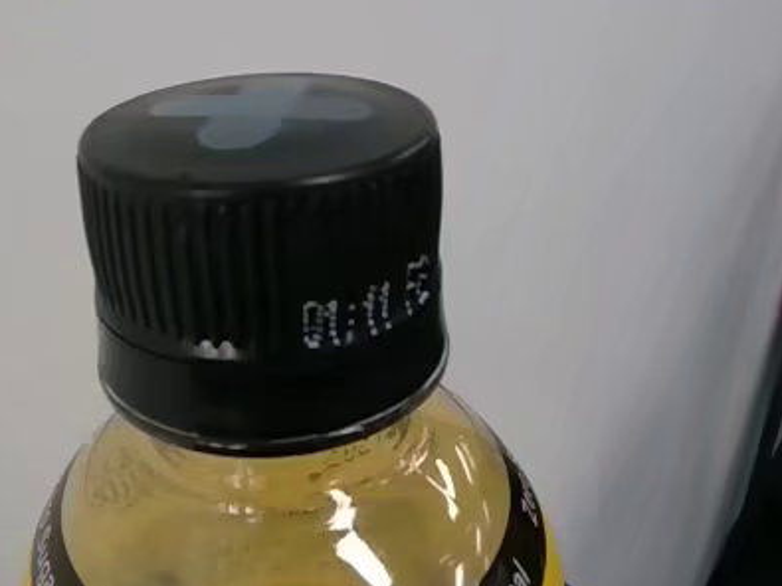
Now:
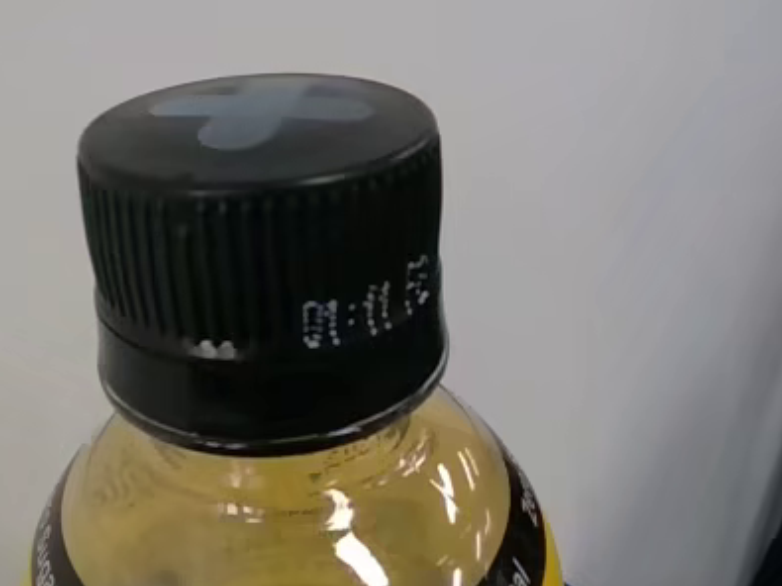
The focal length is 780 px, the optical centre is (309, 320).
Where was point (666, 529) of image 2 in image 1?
[617, 548]
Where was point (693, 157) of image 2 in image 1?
[626, 235]
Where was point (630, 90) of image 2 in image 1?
[563, 195]
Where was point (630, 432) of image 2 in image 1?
[579, 470]
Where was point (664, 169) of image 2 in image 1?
[598, 251]
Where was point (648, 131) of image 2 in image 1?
[582, 224]
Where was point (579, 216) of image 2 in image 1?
[522, 305]
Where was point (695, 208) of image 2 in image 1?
[630, 277]
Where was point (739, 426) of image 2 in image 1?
[683, 451]
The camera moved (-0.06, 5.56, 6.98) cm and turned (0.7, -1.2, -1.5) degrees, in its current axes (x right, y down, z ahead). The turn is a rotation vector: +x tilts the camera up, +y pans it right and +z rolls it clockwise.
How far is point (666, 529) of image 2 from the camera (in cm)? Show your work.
Match in image 1: (617, 548)
Lens distortion: small
With the camera's turn undone = (617, 548) rotated by (-0.7, 1.2, 1.5) degrees = (631, 569)
Disparity in y = 569 - 529 = 40 px
Pixels from centre = 569 - 320 = 249 px
Depth = (focal length · move down - pixels from centre · move ahead) / disparity = (780 · 5.56 - 249 · 6.98) / 40 = (4336.8 - 1738.02) / 40 = 2598.78 / 40 = 65.0 cm
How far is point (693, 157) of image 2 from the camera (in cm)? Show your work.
Match in image 1: (626, 235)
Lens distortion: small
With the camera's turn undone = (626, 235) rotated by (-0.7, 1.2, 1.5) degrees = (647, 253)
Disparity in y = 253 - 157 = 96 px
Pixels from centre = 253 - 320 = -67 px
Depth = (focal length · move down - pixels from centre · move ahead) / disparity = (780 · 5.56 - (-67) · 6.98) / 96 = (4336.8 - (-467.66)) / 96 = 4804.46 / 96 = 50.0 cm
